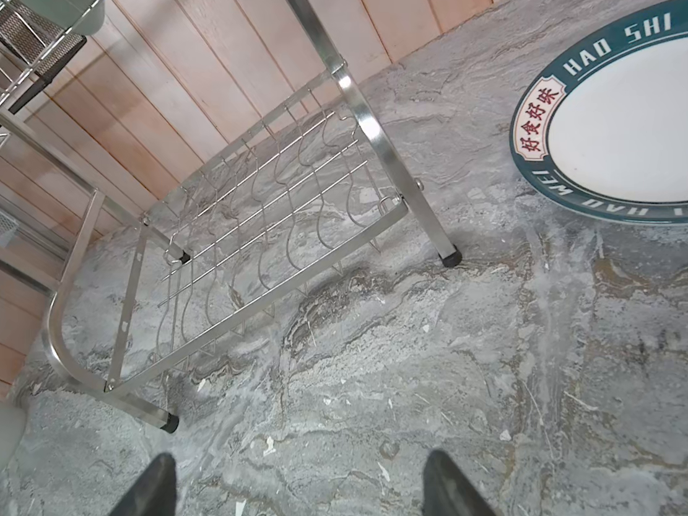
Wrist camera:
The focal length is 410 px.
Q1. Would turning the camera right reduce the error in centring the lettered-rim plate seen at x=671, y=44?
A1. yes

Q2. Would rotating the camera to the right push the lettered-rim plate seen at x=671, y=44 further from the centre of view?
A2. no

